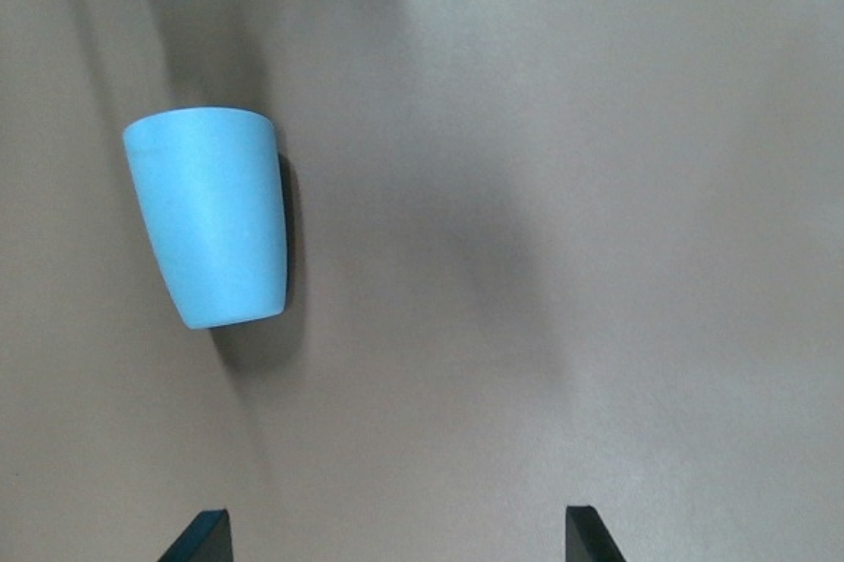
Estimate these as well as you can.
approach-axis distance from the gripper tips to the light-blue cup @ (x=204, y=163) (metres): 0.132
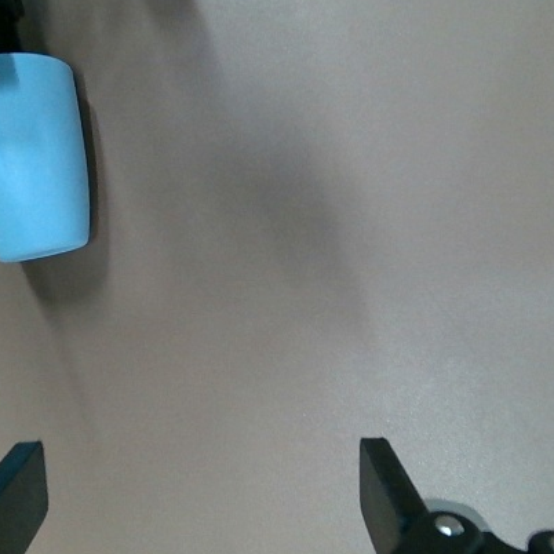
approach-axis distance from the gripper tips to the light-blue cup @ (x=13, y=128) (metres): 0.135
